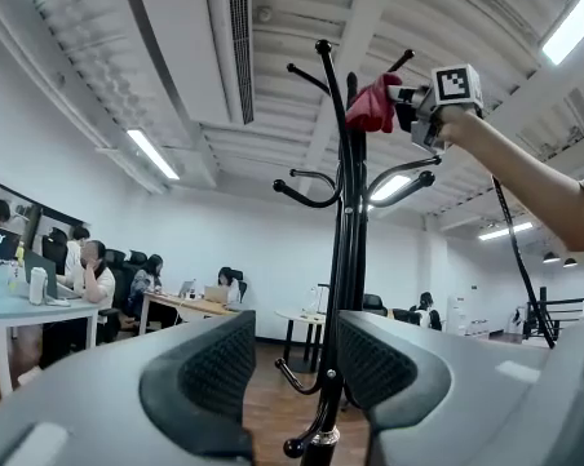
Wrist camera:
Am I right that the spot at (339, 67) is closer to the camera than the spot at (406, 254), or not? yes
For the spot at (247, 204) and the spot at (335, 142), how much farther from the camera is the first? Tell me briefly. 121cm more distance.
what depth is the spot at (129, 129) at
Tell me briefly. It's 163cm away.
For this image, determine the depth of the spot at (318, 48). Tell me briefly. Roughly 19cm.
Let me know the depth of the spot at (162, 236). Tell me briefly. The spot at (162, 236) sits about 332cm away.
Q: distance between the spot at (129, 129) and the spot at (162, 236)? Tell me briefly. About 218cm.
